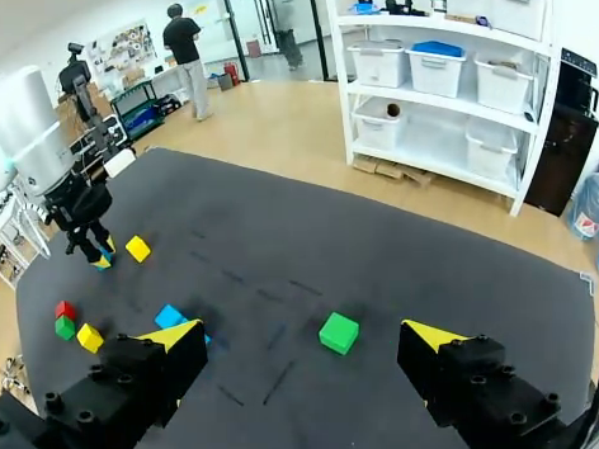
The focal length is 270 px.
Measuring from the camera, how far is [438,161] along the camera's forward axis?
1.33 meters

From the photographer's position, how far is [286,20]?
2.75m

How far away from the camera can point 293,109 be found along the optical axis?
100.70 inches

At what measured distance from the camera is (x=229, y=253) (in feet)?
1.30

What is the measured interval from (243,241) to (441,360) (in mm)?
364

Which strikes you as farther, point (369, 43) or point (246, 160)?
point (246, 160)

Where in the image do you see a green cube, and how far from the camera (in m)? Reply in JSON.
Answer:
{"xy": [338, 332], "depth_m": 0.250}

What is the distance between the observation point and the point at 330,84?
9.880 ft

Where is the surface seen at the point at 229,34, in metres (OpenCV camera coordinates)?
(-1.072, -2.809, 3.148)

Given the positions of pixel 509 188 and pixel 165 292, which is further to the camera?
pixel 509 188

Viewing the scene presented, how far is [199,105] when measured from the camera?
2681 millimetres

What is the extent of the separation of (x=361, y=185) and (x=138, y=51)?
12.133ft

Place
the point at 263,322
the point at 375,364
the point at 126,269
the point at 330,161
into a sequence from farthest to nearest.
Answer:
the point at 330,161 → the point at 126,269 → the point at 263,322 → the point at 375,364

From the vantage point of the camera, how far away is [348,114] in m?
1.50

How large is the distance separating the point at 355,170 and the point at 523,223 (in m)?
1.09

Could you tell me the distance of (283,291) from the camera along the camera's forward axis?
333 mm

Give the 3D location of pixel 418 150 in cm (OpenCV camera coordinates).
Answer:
(69.4, -44.3, 143.2)

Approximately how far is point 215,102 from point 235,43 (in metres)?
1.00
